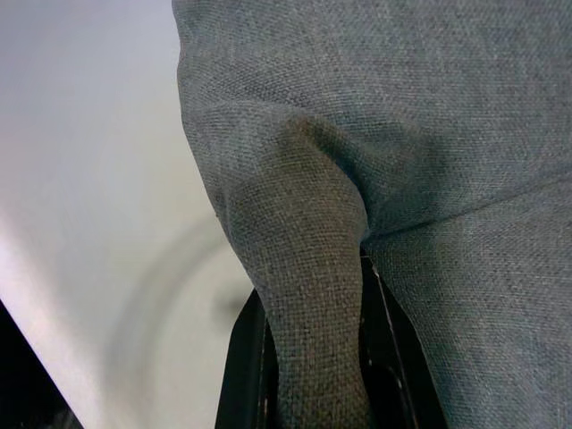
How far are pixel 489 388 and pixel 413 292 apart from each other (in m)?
0.03

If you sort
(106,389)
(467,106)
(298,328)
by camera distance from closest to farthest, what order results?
1. (298,328)
2. (467,106)
3. (106,389)

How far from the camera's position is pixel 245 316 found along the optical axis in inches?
2.66

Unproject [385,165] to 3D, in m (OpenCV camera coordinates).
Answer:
(0.022, -0.011, 0.083)

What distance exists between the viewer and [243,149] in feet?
0.24

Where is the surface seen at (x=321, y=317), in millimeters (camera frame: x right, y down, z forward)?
(6, 18, 63)

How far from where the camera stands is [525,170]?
9.5cm

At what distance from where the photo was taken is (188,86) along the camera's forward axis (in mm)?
92

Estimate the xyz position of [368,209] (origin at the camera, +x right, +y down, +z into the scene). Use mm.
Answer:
(20, -1, 91)

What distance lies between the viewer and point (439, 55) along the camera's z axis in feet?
0.28

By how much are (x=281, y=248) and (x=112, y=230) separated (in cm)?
15.6

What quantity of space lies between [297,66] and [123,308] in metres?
0.15

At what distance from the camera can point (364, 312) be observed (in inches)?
2.69

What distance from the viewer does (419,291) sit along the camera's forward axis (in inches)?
3.85

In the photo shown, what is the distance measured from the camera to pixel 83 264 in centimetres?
18.6

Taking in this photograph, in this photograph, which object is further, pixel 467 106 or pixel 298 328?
pixel 467 106

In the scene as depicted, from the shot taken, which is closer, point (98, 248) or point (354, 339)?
point (354, 339)

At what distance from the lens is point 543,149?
0.311ft

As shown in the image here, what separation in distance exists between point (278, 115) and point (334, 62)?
22mm

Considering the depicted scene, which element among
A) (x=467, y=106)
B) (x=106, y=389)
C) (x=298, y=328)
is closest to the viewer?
(x=298, y=328)

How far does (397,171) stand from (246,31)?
0.05 m

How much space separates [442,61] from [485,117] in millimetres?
18
